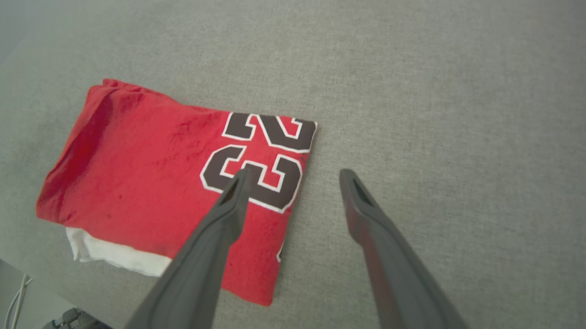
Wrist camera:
A string stretched from the garment @ [138, 174] to point [531, 81] would measure 36.0 centimetres.
The distance of point [426, 154] from point [289, 131] is about 11.4 centimetres.
A string stretched from point [127, 13] to point [529, 211] would measure 56.1 centimetres.
